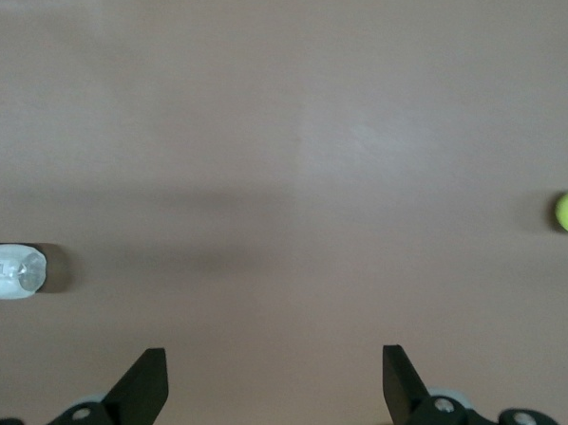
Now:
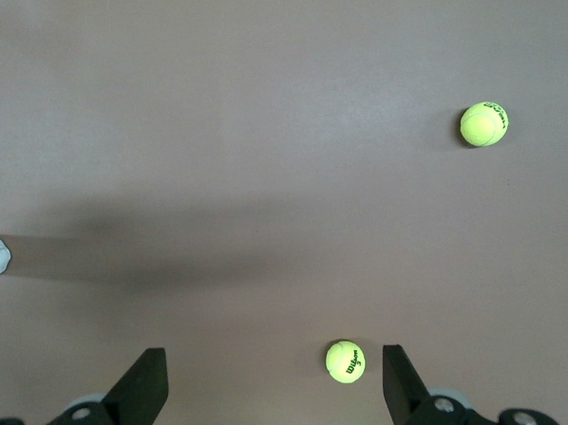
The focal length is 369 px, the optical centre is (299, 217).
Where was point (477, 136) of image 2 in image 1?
out of view
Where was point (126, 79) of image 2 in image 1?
[195, 106]
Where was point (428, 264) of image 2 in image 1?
[497, 350]
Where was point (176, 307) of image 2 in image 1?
[209, 368]
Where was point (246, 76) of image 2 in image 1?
[332, 122]
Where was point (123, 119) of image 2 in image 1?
[183, 150]
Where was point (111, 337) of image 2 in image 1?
hidden
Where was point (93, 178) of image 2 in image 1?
[137, 212]
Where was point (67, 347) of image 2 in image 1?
[74, 399]
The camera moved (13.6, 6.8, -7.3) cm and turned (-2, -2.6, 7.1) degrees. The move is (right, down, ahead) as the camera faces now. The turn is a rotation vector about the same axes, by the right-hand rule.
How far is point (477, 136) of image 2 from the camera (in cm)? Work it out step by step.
Match in image 1: out of view, so can't triangulate
Estimated depth ~ 56.0 cm
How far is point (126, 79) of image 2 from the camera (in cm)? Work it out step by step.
Match in image 1: (195, 106)
Lens distortion: small
With the camera's turn undone = (195, 106) rotated by (2, 2.6, -7.1) degrees = (198, 106)
Shift in x = 198 - 126 = 72 px
Pixels from centre = 198 - 299 = -101 px
Depth = (focal length * move right - pixels from centre * move ahead) / shift = (369 * 13.6 - (-101) * (-7.3)) / 72 = (5018.4 - 737.3) / 72 = 4281.1 / 72 = 59.5 cm
